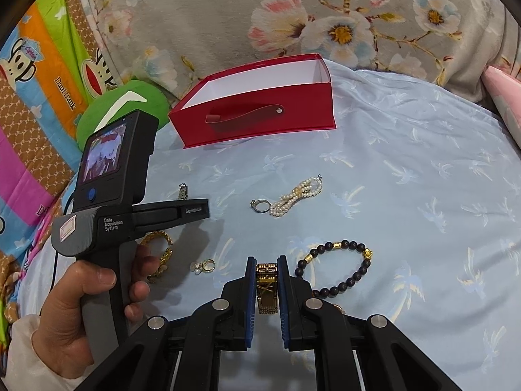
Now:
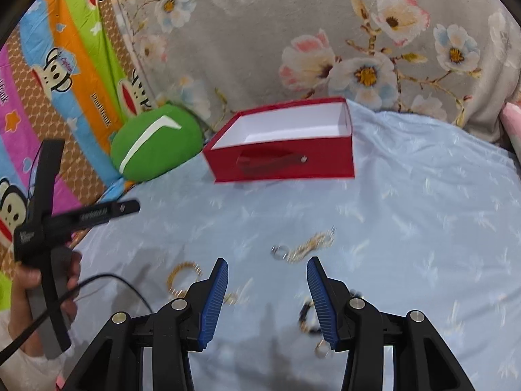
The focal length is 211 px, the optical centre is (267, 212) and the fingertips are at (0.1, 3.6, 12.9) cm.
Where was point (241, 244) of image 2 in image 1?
[216, 203]
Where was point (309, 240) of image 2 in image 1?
[294, 190]
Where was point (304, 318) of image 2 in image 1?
[302, 273]
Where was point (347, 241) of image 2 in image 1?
[338, 187]
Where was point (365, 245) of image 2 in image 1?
[360, 191]
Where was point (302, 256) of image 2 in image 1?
[288, 208]
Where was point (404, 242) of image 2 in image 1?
[401, 187]
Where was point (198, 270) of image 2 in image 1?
[169, 239]
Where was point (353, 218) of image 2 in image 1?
[341, 164]
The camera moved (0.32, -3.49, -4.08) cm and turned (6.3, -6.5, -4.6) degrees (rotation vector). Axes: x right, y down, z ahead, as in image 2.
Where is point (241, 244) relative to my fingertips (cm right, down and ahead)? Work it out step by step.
In image 1: (216, 203)
Lens distortion: small
With the camera's turn undone = (216, 203) rotated by (-6.3, 6.5, 4.6) degrees = (241, 223)
Parallax in y = 223 - 244 = -21 px
Pixels from centre = 223 - 212 = 11 px
Depth = (focal length * move down - pixels from centre * move ahead) / parallax = (211 * (-3.49) - 11 * (-4.08)) / (-21) = (-736.39 - (-44.88)) / (-21) = -691.51 / (-21) = 32.9 cm
Right of the camera = (x - centre x) * depth / focal length = (241 - 267) * 32.9 / 211 = -4.1 cm
Down from the camera = (y - centre y) * depth / focal length = (244 - 212) * 32.9 / 211 = 5.0 cm
From the fingertips = (right, down, depth) - fingertips = (-4.1, 5.0, 32.9) - (0.1, 3.6, 12.9) = (-4.2, 1.4, 20.0) cm
Between the fingers? no
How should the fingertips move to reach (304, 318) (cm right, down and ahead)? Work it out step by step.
In image 1: (302, 273)
Lens distortion: too large to triangulate
Estimated depth ≈ 20.8 cm
Right of the camera ≈ 4.1 cm
Down from the camera ≈ 11.6 cm
From the fingertips = (right, down, depth) - fingertips = (4.1, 11.6, 20.8) - (0.1, 3.6, 12.9) = (4.0, 8.0, 7.9) cm
Between the fingers? no
